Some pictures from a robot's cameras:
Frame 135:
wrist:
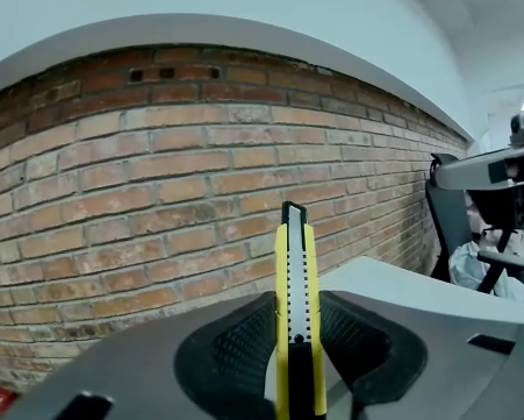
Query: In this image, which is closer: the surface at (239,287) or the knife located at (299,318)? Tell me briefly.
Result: The knife located at (299,318) is closest.
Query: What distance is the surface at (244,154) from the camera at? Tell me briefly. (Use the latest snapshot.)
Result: It's 16.6 inches away.
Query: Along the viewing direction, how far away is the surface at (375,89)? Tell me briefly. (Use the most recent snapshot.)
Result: It's about 22.2 inches away.
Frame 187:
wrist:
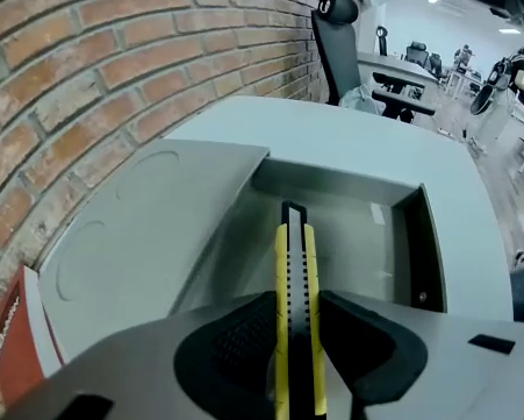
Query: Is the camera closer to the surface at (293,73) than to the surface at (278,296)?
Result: no
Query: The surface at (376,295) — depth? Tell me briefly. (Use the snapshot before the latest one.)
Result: The depth is 14.0 inches.
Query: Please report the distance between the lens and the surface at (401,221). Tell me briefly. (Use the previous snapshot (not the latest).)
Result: Estimated at 26.7 inches.
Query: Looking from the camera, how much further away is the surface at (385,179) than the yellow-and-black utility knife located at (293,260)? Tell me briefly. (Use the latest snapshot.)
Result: About 1.1 inches further away.
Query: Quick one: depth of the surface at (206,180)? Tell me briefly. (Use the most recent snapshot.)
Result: Close to 5.8 inches.
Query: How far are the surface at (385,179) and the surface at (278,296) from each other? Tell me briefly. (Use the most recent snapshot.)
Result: Looks like 5.3 inches.
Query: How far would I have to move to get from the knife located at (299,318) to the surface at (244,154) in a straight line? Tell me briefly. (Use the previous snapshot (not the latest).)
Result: Estimated: 15.4 inches.
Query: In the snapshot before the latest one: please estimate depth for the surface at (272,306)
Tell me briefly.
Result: Approximately 3.7 inches.
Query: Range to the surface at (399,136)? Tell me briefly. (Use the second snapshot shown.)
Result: 9.0 inches.
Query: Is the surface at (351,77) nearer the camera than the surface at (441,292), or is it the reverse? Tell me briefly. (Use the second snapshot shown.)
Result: The surface at (441,292) is closer.
